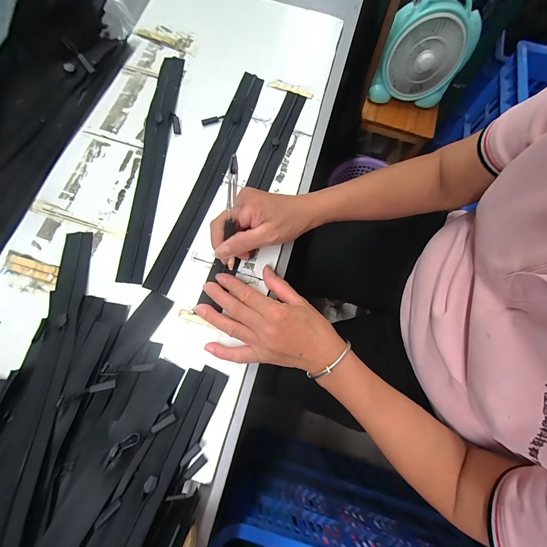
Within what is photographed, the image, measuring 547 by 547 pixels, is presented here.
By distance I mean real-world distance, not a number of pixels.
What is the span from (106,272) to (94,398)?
0.14m

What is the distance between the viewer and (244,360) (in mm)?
294

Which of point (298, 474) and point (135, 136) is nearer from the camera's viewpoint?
point (135, 136)

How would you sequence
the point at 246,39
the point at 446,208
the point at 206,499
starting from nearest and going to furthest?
the point at 206,499
the point at 446,208
the point at 246,39

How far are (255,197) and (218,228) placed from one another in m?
0.05

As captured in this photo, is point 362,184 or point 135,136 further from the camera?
point 135,136

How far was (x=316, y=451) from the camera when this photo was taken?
0.83 m

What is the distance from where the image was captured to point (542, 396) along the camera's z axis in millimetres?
194

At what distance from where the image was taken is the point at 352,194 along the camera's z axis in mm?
329

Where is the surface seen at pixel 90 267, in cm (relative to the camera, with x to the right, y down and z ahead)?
(-21.8, -0.7, 32.6)

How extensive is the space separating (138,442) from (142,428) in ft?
0.04

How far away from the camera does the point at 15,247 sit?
12.87 inches

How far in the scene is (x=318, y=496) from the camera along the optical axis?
22.36 inches

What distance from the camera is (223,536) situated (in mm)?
365

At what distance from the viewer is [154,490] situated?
0.24 m

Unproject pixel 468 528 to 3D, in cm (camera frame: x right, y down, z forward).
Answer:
(19.6, 25.5, 25.7)

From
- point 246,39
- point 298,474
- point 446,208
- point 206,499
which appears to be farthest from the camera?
point 298,474

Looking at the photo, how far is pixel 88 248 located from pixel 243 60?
1.682ft

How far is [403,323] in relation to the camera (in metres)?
0.38

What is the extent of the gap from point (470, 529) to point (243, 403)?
25.7 cm

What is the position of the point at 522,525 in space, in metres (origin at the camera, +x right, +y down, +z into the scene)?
(0.191, 0.193, 0.196)

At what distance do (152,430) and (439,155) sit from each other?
1.547 ft

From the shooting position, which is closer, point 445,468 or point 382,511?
point 445,468
